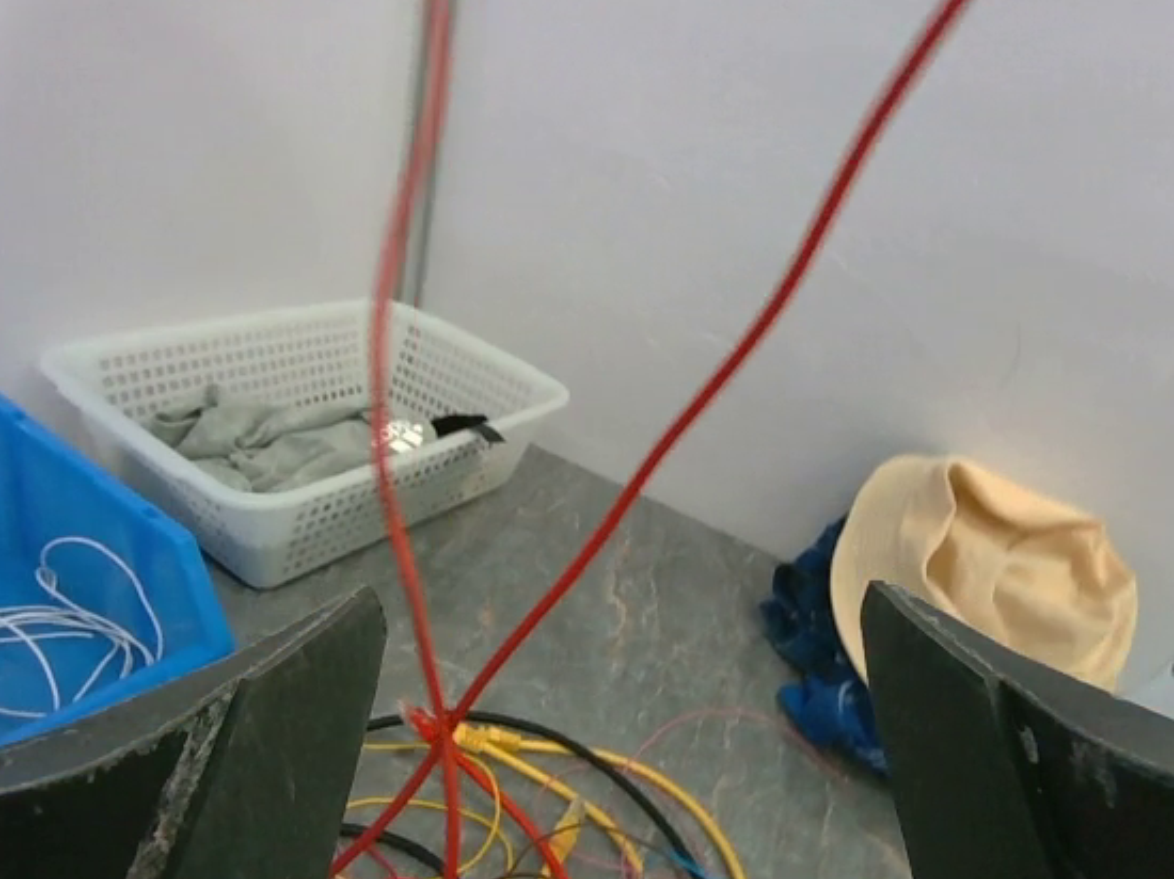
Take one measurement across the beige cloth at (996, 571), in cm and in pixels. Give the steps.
Actual size ≈ 22.1 cm
Endpoints: (833, 563), (1134, 579)
Size in the image = √((1134 - 833)² + (579 - 563)²) = 301 px
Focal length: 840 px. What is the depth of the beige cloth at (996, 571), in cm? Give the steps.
Depth = focal length × actual size / size in the image = 840 × 22.1 / 301 = 61.7 cm
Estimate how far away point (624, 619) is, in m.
0.669
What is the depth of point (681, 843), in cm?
48.5
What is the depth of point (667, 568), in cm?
74.8
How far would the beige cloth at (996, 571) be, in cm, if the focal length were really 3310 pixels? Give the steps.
Depth = focal length × actual size / size in the image = 3310 × 22.1 / 301 = 243.0 cm
